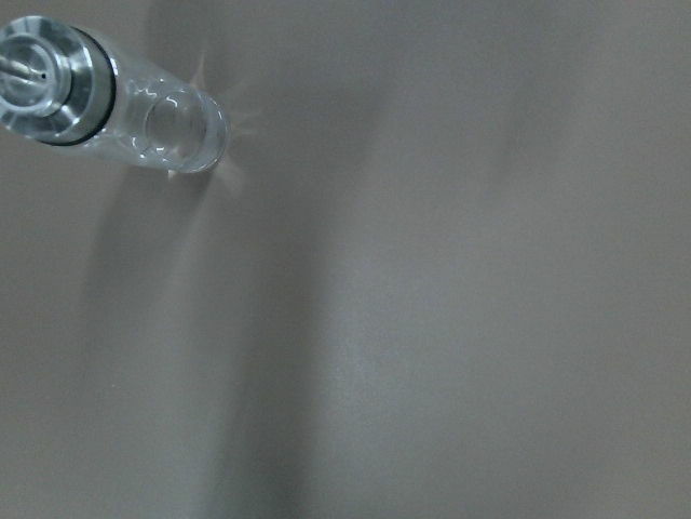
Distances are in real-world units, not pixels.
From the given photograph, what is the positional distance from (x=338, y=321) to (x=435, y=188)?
0.125 metres

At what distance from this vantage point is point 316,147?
36.9 centimetres

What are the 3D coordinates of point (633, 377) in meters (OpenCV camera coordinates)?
(0.217, 0.091, 0.378)

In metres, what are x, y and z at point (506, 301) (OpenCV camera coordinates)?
(0.120, 0.032, 0.376)

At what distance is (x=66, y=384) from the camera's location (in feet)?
1.339

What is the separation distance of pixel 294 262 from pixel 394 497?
8.16 inches

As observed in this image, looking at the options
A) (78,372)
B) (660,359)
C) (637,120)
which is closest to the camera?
(637,120)

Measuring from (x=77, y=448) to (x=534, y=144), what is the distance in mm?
436

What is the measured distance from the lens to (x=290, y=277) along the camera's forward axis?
38.4 cm

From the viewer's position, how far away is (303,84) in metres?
0.363

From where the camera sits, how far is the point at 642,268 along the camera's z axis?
0.366 m

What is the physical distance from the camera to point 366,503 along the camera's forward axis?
1.331 ft

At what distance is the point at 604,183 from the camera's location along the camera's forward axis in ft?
1.179

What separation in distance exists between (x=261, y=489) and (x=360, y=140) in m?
0.291

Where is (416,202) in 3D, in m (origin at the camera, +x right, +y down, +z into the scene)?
(0.051, -0.041, 0.370)

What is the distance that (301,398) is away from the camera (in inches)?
15.64

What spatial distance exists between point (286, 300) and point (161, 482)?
0.190m

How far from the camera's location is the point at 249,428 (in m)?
0.403

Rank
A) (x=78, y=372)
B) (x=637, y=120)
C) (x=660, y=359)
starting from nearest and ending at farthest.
(x=637, y=120), (x=660, y=359), (x=78, y=372)

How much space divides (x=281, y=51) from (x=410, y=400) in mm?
280

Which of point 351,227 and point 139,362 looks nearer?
point 351,227

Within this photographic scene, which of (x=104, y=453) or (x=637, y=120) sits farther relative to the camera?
(x=104, y=453)

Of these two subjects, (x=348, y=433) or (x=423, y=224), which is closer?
(x=423, y=224)
